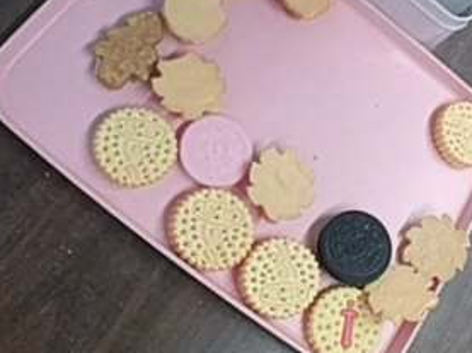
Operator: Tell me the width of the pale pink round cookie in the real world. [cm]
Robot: 4.2
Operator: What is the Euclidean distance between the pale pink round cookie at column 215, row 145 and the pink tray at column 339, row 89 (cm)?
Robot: 9.6
